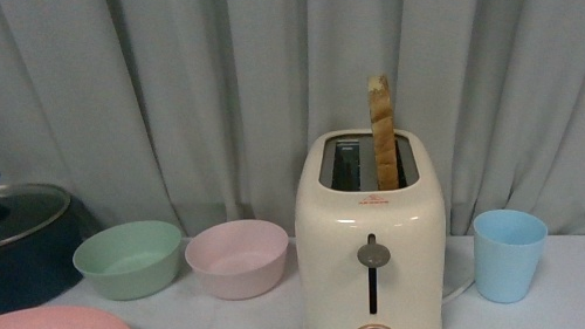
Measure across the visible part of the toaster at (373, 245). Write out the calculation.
Actual size ≈ 12.3 cm
Endpoints: (296, 245), (444, 245)
Size in the image = 444 - 296 = 148 px
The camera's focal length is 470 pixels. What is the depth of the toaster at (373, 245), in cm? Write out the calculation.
Distance from the camera = focal length · actual size / size in the image = 470 · 12.3 / 148 = 39.1 cm
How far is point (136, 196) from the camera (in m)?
0.592
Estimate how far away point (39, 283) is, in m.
0.521
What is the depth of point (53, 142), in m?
0.559
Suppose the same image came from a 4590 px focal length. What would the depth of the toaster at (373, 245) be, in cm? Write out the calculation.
Distance from the camera = focal length · actual size / size in the image = 4590 · 12.3 / 148 = 381.5 cm
